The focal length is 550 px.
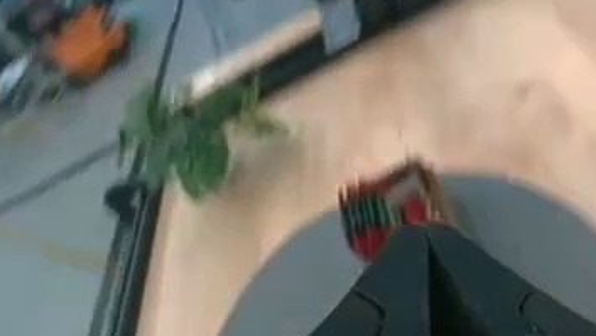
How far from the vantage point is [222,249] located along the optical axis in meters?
0.608

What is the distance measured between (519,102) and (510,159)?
68 millimetres

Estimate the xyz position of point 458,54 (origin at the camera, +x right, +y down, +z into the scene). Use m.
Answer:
(0.178, -0.125, 0.582)

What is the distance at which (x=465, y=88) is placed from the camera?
544mm

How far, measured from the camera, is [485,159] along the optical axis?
0.473m

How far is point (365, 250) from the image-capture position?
15.44 inches

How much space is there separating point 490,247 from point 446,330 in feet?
1.175

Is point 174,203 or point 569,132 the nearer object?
point 569,132

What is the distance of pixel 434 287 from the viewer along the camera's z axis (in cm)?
8.5

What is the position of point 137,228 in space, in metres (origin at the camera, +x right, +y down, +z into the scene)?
(-0.194, 0.074, 0.706)

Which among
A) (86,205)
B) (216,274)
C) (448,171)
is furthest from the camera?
(86,205)

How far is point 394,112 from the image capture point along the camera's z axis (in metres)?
0.585

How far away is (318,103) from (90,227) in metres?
2.109

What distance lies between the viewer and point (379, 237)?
0.394 metres

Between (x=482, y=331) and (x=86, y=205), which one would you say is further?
(x=86, y=205)

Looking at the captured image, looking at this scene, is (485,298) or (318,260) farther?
(318,260)

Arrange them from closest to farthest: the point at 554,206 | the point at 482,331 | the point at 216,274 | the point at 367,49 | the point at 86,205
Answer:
the point at 482,331 → the point at 554,206 → the point at 216,274 → the point at 367,49 → the point at 86,205

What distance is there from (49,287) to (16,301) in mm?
203

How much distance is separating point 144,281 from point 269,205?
170mm

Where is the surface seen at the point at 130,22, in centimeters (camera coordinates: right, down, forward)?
(-111.8, -98.9, 382.8)

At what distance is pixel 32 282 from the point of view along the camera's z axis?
251.0 centimetres

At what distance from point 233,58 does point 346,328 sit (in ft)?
2.761

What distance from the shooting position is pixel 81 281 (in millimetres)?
2302
